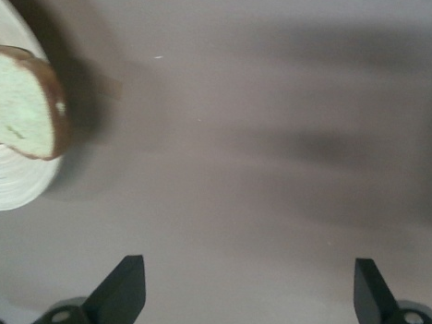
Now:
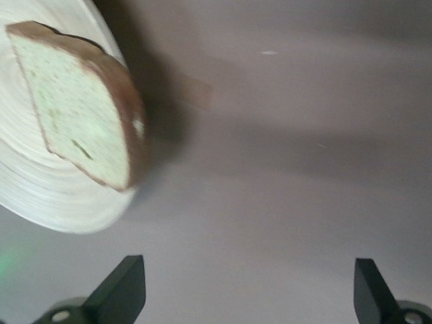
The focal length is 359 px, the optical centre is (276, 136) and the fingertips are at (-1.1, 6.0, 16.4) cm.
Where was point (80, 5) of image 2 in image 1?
[14, 23]
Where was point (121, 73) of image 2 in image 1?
[47, 68]
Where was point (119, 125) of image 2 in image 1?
[46, 105]
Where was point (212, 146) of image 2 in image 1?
[123, 127]
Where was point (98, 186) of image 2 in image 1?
[28, 164]
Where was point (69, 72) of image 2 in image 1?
[6, 70]
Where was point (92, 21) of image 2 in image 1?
[23, 34]
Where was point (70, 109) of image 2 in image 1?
[6, 100]
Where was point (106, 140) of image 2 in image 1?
[35, 120]
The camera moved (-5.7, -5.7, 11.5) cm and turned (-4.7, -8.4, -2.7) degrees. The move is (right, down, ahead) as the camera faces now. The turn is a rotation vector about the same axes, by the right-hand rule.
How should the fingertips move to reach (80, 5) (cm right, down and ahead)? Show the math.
In image 1: (14, 23)
Lens distortion: small, but the parallax is too slight for a reliable depth
Estimated depth ≈ 22.5 cm
Right of the camera = (x - centre x) × depth / focal length = (80 - 276) × 22.5 / 359 = -12.3 cm
Down from the camera = (y - centre y) × depth / focal length = (5 - 136) × 22.5 / 359 = -8.2 cm
From the fingertips = (right, down, depth) - fingertips = (-12.3, -8.2, 22.5) - (-1.1, 6.0, 16.4) = (-11.2, -14.2, 6.1) cm
Is that point where the fingertips would close? no
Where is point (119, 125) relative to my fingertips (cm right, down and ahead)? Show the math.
In image 1: (46, 105)
Lens distortion: small
Without the rotation = (46, 105) rotated by (4.7, 8.4, 2.7) degrees = (114, 70)
Disparity in y = 70 - 125 = -55 px
Pixels from centre = 70 - 136 = -66 px
Depth = (focal length × move down - pixels from centre × move ahead) / disparity = (359 × (-5.7) - (-66) × 11.5) / (-55) = (-2046.3 - (-759)) / (-55) = -1287.3 / (-55) = 23.4 cm
Right of the camera = (x - centre x) × depth / focal length = (119 - 276) × 23.4 / 359 = -10.2 cm
Down from the camera = (y - centre y) × depth / focal length = (125 - 136) × 23.4 / 359 = -0.7 cm
From the fingertips = (right, down, depth) - fingertips = (-10.2, -0.7, 23.4) - (-1.1, 6.0, 16.4) = (-9.1, -6.7, 7.0) cm
Is that point where the fingertips would close? no
